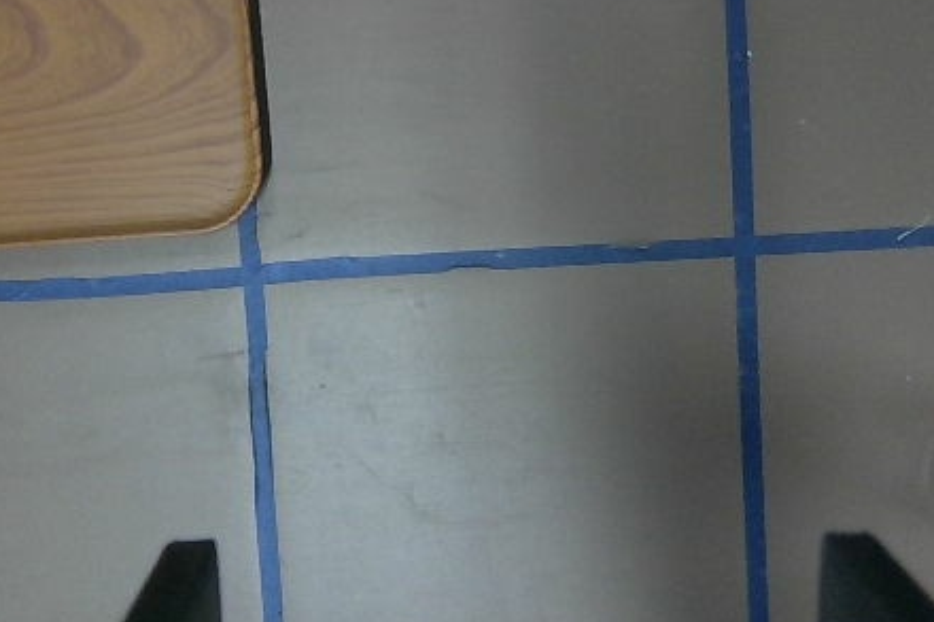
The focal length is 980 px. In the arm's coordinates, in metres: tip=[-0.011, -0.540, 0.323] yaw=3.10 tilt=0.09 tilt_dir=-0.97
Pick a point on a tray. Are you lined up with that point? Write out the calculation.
Tray: at (3, 35)
Going straight down, the gripper lands at: (496, 299)
Offset right in the image ≈ -0.242 m
Offset up in the image ≈ 0.131 m
Image right, in the arm's axes = (cos(yaw), sin(yaw)) = (cos(3.10), sin(3.10)) = (-0.999, 0.042)
Image up, in the arm's axes = (-sin(yaw), cos(yaw)) = (-0.042, -0.999)
Move = offset right * image right + offset up * image up = -0.242 * (-0.999, 0.042) + 0.131 * (-0.042, -0.999) = (0.236, -0.141) m
New position = tip + move = (-0.011, -0.540) + (0.236, -0.141) = (0.225, -0.681) m
Distance to move = sqrt(0.236^2 + (-0.141)^2) = 0.275 m
Lined up (within 0.02 m)? 0.275 >= 0.02, so no
